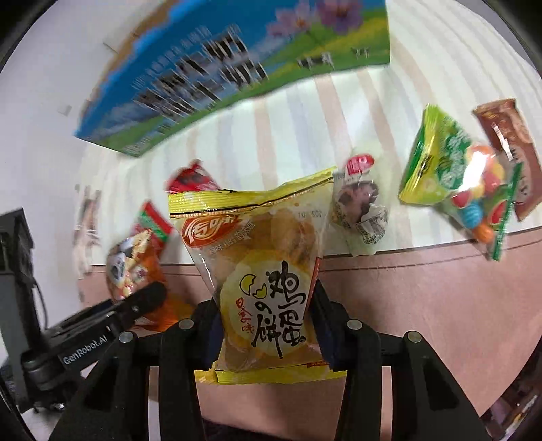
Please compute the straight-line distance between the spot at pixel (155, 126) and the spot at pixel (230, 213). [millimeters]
The actual distance between the spot at pixel (155, 126) and the spot at pixel (230, 213) is close to 139 mm.
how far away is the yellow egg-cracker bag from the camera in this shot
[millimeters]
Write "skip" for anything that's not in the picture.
The camera sees the yellow egg-cracker bag at a depth of 95 mm.
